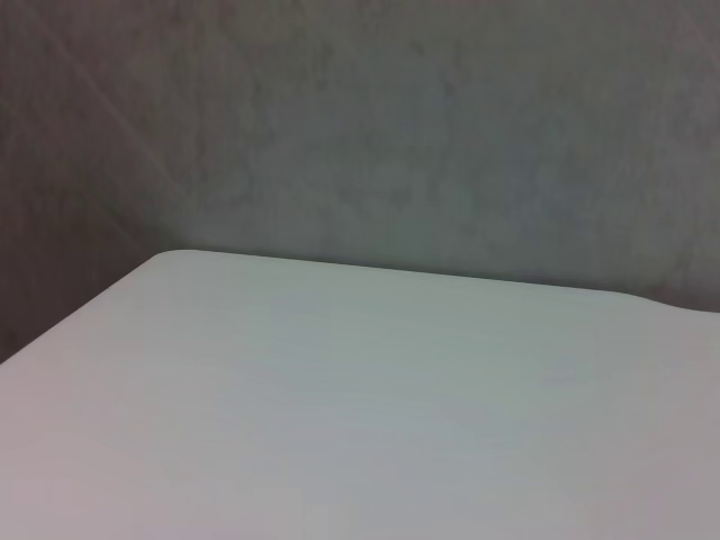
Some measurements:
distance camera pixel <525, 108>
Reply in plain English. The distance from the camera to pixel <525, 108> is 0.512 meters.
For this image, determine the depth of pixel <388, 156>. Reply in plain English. Judging by eye, pixel <388, 156> is 0.542 meters from the camera.
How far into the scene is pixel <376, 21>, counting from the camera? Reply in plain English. The camera depth at pixel <376, 21> is 0.498 meters.
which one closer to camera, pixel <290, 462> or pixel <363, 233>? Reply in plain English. Between pixel <290, 462> and pixel <363, 233>, the one that comes first in depth is pixel <290, 462>.
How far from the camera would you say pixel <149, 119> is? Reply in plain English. Pixel <149, 119> appears at a camera distance of 0.555 meters.
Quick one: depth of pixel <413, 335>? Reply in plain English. The distance from the camera to pixel <413, 335> is 0.454 meters.
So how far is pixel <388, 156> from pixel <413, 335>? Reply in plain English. A straight line from pixel <388, 156> to pixel <413, 335> would be 0.161 meters long.
